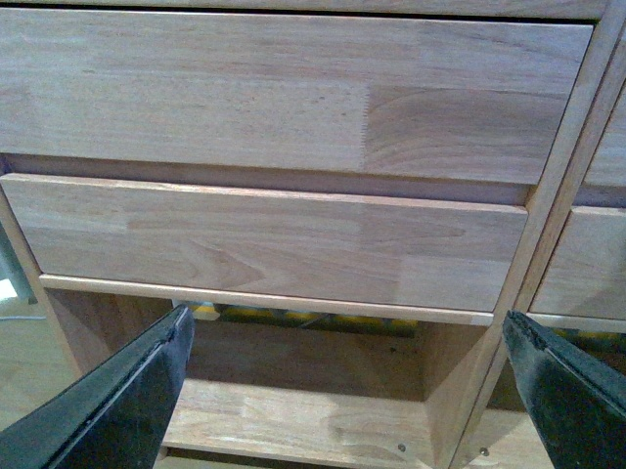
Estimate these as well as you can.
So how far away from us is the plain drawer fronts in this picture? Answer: 42.0 cm
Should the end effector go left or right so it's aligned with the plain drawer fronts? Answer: left
